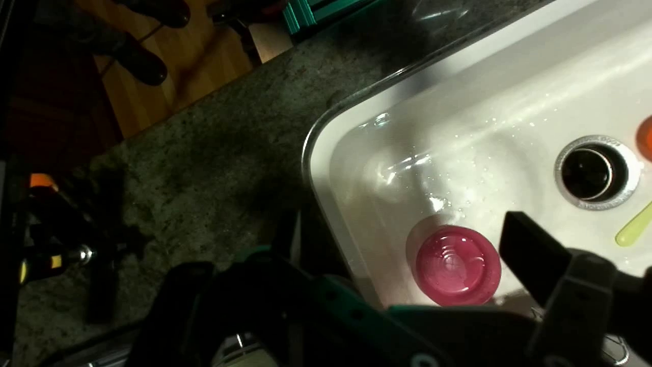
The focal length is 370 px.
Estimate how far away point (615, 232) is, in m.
0.55
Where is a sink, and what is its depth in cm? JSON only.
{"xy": [515, 165], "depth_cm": 58.2}
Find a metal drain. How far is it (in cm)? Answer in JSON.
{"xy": [626, 179], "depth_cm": 55.5}
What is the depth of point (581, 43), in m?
0.56
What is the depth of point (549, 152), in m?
0.57
